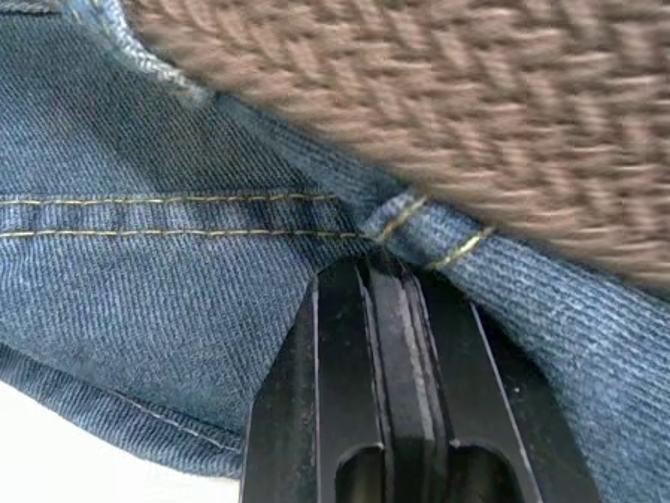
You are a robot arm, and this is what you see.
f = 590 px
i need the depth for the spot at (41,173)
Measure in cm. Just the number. 10.4
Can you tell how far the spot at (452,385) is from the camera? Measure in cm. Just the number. 6.3
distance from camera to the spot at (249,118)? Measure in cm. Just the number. 8.4
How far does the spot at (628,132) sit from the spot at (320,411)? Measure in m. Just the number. 0.043
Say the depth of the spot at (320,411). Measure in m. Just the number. 0.061
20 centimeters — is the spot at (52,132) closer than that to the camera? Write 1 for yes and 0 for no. 1
